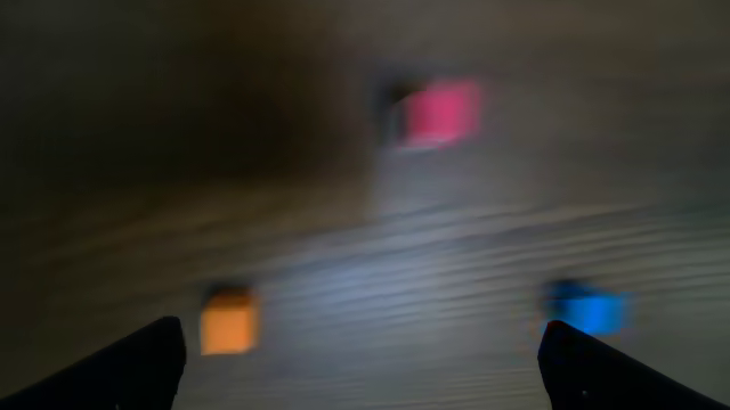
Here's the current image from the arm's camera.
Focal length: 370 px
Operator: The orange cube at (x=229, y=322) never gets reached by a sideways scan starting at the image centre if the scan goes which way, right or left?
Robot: right
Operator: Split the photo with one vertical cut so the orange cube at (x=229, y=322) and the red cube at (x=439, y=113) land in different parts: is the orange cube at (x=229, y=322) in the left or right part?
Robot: left
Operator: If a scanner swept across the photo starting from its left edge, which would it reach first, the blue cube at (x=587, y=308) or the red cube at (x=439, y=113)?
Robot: the red cube
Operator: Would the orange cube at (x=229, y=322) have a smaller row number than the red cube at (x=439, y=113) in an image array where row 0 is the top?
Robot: no
